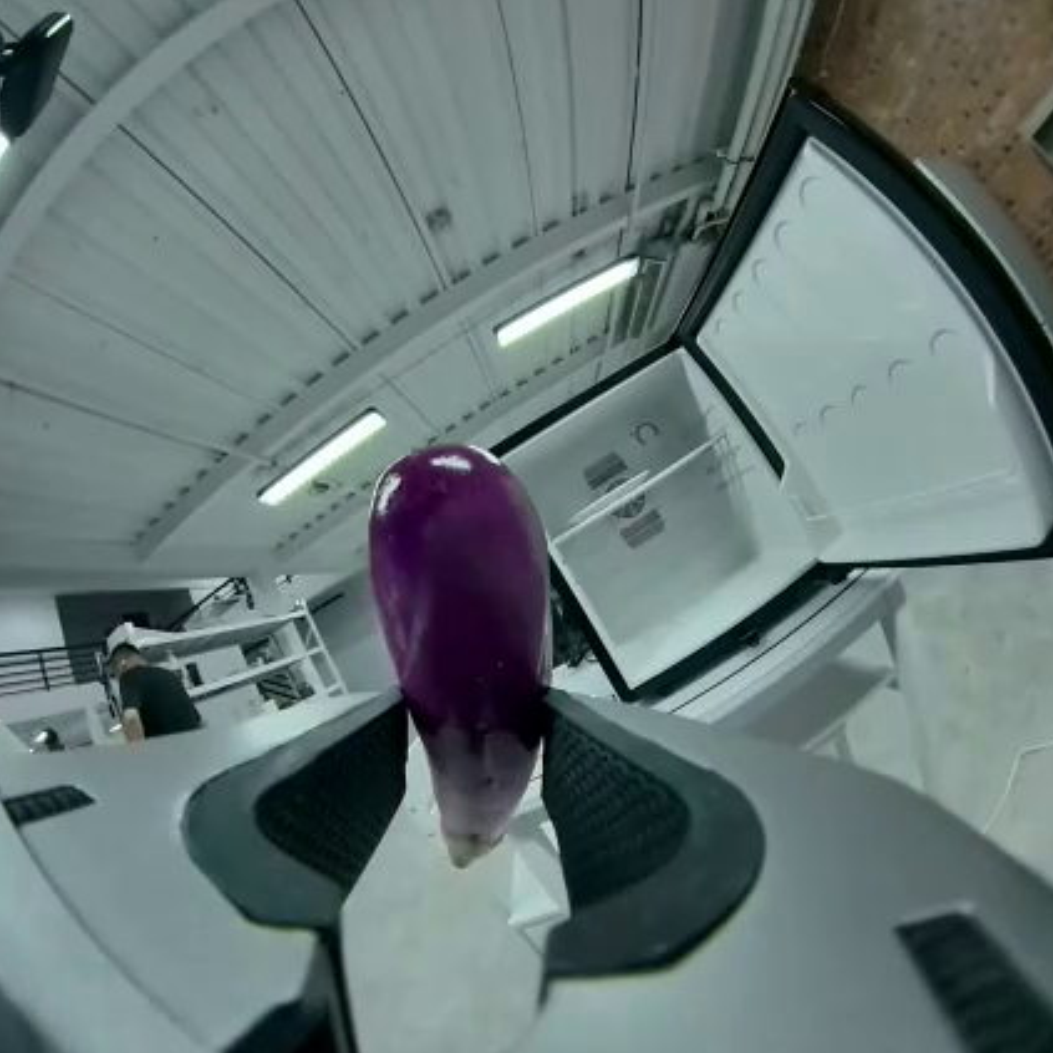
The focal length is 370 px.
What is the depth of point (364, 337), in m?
2.297
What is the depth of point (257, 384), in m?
2.138
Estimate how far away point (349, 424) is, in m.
2.523
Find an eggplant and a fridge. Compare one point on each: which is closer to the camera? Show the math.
Eggplant: at (456, 588), depth: about 8.7 cm
Fridge: at (668, 516), depth: about 72.6 cm
Comparison: 8.7 < 72.6
Closer to the camera: eggplant
